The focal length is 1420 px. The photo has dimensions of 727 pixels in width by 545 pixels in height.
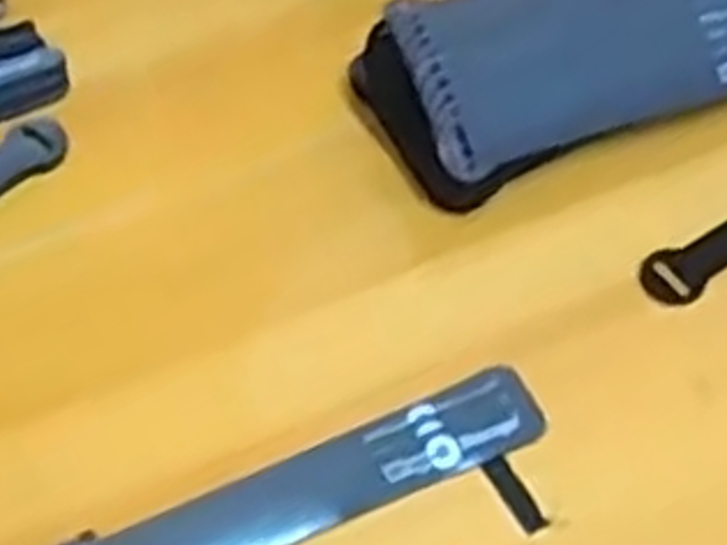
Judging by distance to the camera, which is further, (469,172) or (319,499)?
(469,172)

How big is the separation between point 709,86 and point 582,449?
0.181 metres

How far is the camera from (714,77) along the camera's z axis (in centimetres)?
62.6

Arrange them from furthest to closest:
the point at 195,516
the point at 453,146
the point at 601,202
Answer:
the point at 601,202 > the point at 453,146 > the point at 195,516

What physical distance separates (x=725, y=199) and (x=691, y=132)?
35 mm

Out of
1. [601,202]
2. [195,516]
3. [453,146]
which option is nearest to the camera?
[195,516]

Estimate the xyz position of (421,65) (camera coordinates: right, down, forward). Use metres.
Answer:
(0.024, -0.086, 0.598)

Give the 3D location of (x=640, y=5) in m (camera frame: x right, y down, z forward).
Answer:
(0.122, -0.117, 0.634)

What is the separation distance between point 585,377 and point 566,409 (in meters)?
0.017

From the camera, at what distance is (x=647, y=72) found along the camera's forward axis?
0.626 metres

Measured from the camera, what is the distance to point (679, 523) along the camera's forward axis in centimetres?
54.1

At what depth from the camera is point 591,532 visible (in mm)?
528

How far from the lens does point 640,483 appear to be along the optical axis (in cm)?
54.5

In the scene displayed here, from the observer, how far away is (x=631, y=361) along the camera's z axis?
22.65 inches

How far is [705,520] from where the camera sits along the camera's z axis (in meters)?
0.545

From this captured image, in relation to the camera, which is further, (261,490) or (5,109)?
(5,109)

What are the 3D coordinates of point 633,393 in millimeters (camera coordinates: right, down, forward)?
(107, 48, 566)

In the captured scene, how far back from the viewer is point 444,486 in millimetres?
537

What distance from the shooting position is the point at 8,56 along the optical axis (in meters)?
0.648

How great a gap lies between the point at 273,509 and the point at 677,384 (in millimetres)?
170

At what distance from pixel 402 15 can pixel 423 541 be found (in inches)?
8.87

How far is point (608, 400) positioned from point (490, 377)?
48 millimetres

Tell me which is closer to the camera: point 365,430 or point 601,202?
point 365,430
